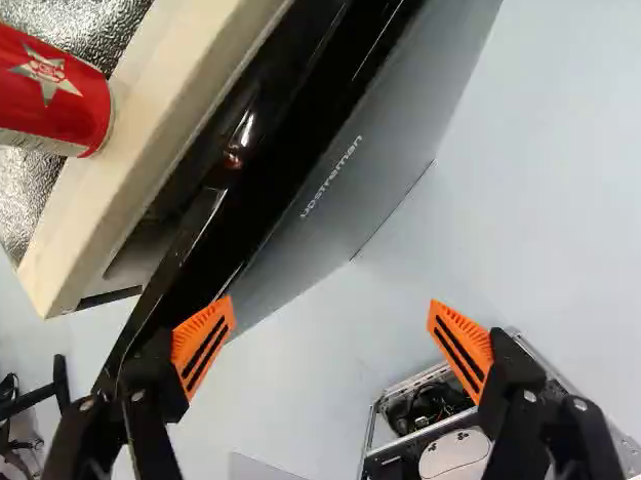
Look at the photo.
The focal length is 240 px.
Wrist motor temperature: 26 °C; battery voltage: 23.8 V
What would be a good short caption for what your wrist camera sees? Orange-tipped gripper above a pale floor
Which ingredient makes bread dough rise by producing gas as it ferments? Yeast
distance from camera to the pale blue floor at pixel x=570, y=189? approximately 70.1 centimeters
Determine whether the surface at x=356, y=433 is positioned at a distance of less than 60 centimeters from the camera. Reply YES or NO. NO
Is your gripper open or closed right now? The gripper is open, with its two orange fingers spread apart.
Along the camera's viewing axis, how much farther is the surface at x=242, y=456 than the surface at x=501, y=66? approximately 40.5 centimeters
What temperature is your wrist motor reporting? 26 °C
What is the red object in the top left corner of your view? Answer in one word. Can
